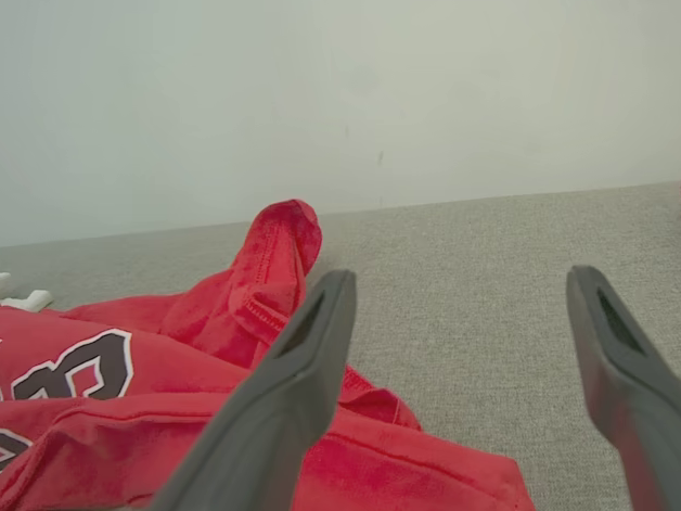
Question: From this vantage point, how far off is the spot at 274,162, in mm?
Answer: 677 mm

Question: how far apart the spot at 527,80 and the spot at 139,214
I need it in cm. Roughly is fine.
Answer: 52 cm

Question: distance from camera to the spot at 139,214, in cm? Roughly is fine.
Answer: 77 cm

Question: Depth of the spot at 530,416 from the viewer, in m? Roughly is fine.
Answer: 0.23 m

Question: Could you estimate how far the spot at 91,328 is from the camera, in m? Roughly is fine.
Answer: 0.31 m

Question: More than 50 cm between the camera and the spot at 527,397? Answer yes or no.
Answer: no

